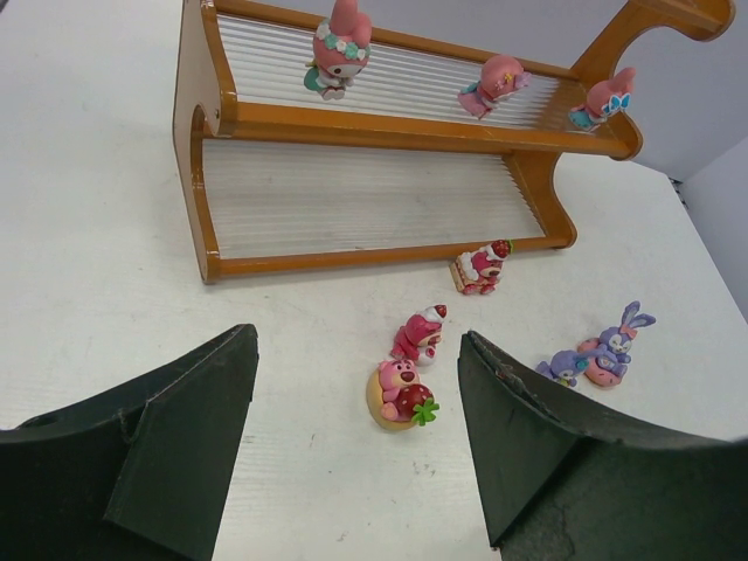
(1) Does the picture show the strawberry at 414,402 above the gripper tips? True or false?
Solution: false
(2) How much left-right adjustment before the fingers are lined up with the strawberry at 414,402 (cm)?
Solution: right by 3.9
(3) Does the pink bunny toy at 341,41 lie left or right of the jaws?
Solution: left
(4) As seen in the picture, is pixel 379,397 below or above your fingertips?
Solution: below
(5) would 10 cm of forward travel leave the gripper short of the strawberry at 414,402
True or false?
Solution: false
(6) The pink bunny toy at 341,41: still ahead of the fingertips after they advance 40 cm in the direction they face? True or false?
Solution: false
